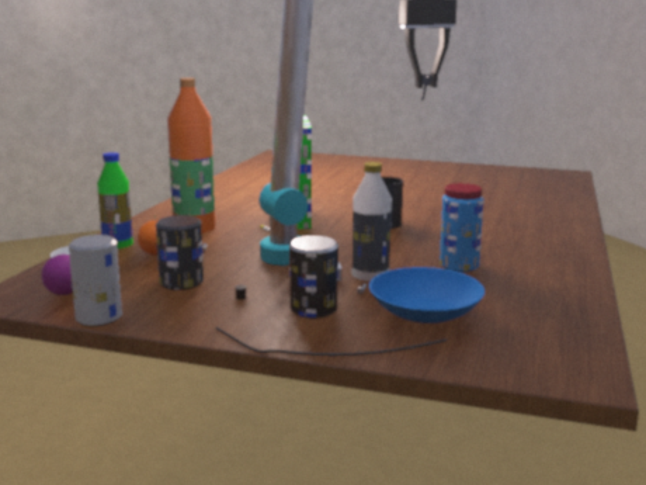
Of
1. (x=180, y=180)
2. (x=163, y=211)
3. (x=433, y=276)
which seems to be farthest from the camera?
(x=163, y=211)

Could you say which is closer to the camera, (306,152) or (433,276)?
(433,276)

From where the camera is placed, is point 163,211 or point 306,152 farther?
point 163,211

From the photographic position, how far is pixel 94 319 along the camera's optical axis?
1.079 m

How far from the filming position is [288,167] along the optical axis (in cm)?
129.1

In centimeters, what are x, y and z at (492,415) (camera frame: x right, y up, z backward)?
(58.2, -59.2, -252.7)

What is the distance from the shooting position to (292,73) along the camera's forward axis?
124.5 cm

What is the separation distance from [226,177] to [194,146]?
533mm

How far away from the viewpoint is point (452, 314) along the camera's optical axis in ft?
3.448

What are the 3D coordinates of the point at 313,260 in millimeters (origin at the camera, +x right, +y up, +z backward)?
(-13, -26, -1077)

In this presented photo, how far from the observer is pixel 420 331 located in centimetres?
107.0

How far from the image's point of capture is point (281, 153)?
50.58 inches

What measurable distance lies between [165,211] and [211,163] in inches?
9.29

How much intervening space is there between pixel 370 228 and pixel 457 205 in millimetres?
160

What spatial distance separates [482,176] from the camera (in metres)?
2.011

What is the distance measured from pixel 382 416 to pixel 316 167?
93.7 cm

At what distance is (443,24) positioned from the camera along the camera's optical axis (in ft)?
4.424

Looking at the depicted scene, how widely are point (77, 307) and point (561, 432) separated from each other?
6.054ft

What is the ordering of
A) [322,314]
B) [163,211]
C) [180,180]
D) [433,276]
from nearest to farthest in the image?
1. [322,314]
2. [433,276]
3. [180,180]
4. [163,211]

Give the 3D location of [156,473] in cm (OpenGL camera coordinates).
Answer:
(-49.7, -68.7, -223.7)

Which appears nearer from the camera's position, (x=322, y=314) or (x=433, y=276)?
(x=322, y=314)

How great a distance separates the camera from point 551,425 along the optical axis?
2.467 metres

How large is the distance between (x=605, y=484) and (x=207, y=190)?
1.507m
